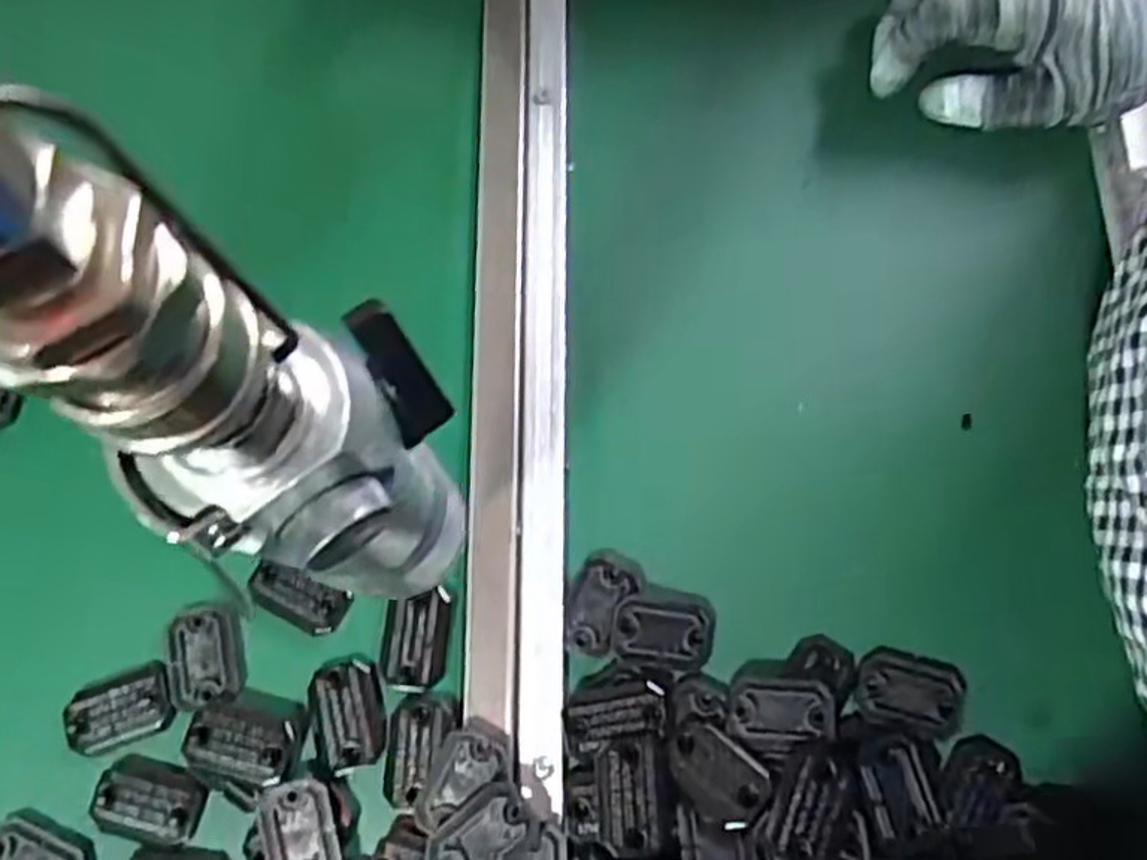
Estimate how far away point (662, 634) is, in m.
0.363
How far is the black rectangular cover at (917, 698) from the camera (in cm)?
36.1
